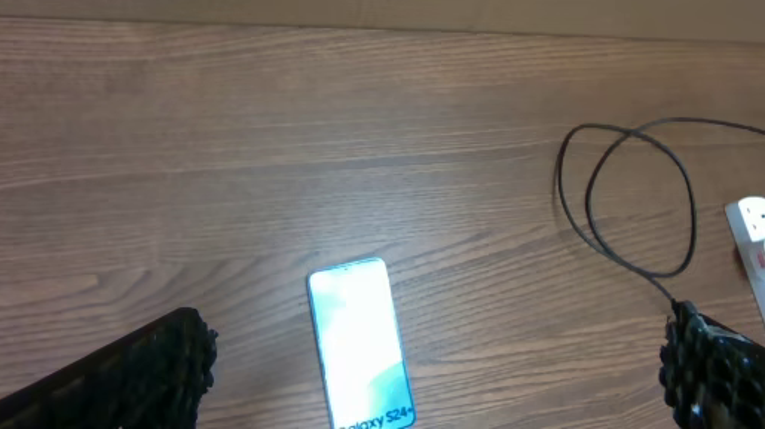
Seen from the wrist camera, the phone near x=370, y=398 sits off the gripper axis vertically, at 31.6 cm down.
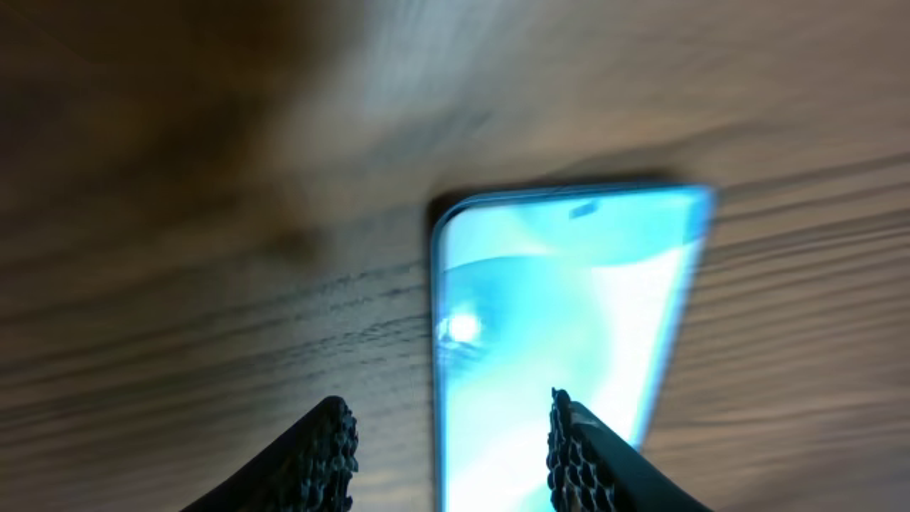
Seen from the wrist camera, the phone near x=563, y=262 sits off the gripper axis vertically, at 1.8 cm up.
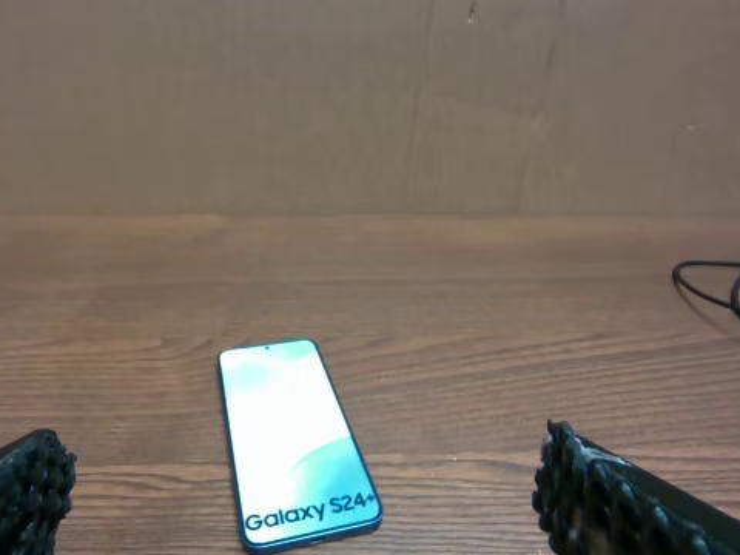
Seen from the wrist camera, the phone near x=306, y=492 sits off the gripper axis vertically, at 15.2 cm down.
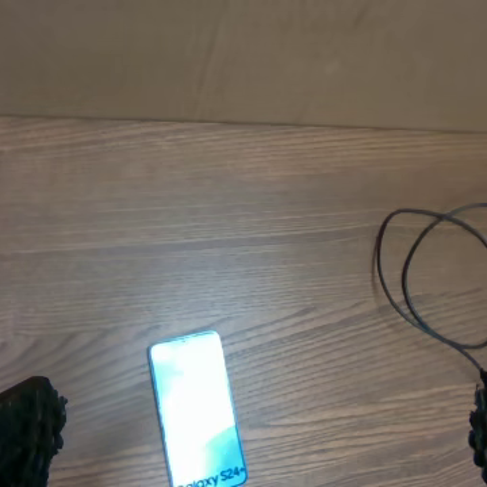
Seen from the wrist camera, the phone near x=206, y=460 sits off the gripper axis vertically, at 31.7 cm down.
